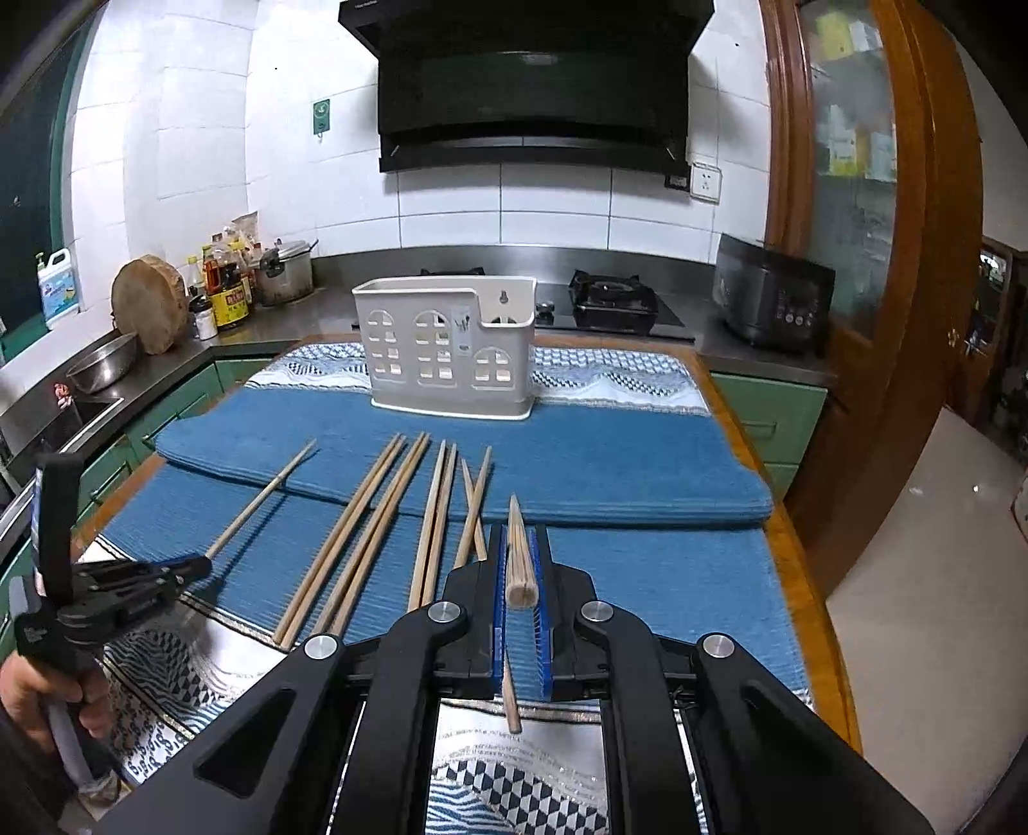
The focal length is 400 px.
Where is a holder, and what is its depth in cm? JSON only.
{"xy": [450, 347], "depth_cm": 39.0}
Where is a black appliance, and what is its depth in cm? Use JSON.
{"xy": [771, 302], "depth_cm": 67.1}
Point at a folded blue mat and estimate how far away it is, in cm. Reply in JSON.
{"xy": [630, 476], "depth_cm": 34.2}
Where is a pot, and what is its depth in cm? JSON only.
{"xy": [283, 270], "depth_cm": 99.8}
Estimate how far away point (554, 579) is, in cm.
9.0
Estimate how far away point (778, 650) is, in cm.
19.4
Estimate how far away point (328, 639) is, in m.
0.062
